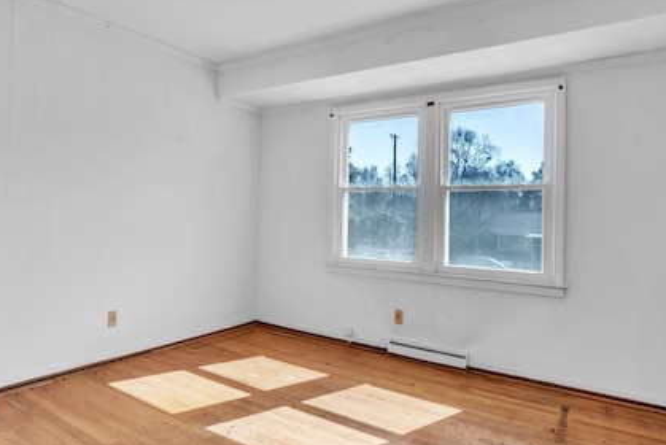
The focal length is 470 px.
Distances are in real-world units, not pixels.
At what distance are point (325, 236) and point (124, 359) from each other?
2.07m

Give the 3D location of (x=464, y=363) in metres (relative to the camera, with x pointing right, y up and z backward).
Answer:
(1.00, -1.09, -3.74)

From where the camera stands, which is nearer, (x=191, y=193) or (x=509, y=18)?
(x=509, y=18)

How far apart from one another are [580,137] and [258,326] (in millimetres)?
3251

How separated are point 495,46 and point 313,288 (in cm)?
259

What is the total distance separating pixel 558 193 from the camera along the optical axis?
350cm

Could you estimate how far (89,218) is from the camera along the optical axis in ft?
10.9

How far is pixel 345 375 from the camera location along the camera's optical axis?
3.45m

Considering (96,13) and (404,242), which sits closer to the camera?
(96,13)

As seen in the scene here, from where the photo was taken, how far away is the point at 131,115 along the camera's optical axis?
3.61 metres

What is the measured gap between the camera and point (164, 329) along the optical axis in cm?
393

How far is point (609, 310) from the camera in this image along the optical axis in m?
3.32

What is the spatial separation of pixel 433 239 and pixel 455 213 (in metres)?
0.27

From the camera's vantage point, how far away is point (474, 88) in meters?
3.82

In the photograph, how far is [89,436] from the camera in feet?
7.61

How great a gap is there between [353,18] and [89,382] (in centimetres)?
310

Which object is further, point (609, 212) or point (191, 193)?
point (191, 193)

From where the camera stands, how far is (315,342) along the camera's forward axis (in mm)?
4320

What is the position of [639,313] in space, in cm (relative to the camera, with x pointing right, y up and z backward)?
(195, -59, -324)

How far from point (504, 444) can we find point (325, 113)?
10.4 ft

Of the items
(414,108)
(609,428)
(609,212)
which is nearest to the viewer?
(609,428)

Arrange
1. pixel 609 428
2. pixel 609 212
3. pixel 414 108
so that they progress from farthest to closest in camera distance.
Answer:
pixel 414 108 > pixel 609 212 > pixel 609 428

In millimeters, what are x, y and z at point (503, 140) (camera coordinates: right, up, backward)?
(1283, 624, -3781)
